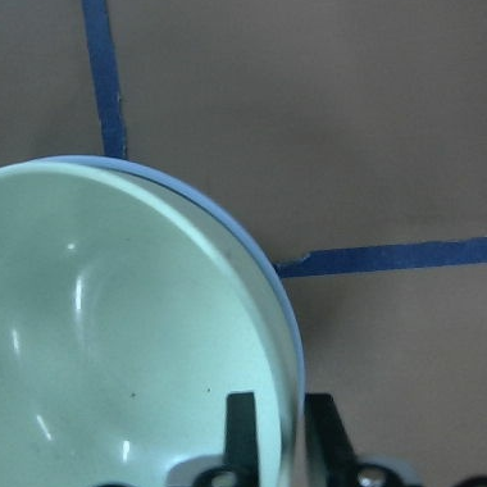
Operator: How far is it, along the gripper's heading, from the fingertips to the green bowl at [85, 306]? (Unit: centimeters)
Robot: 7.3 centimeters
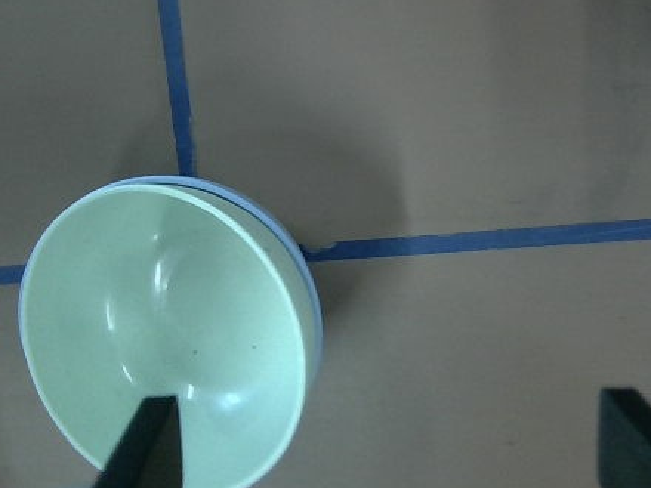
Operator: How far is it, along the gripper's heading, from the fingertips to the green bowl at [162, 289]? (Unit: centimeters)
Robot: 20.8 centimeters
